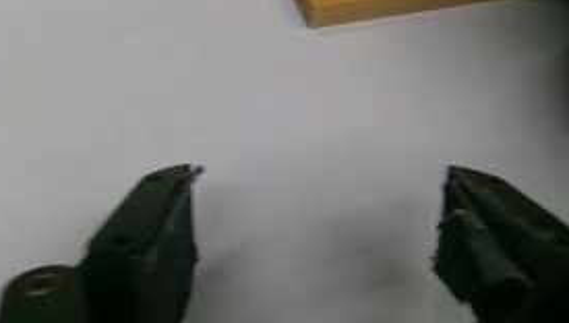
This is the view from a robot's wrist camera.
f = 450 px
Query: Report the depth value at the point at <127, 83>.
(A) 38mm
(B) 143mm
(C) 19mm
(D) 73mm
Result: B
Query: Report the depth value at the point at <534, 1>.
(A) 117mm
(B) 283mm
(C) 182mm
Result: C
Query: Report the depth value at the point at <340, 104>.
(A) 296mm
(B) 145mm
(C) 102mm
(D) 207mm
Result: B
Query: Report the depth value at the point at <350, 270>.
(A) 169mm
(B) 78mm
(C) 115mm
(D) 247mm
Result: C
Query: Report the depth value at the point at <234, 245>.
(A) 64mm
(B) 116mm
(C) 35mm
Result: B
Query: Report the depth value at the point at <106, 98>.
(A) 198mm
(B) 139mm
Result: B
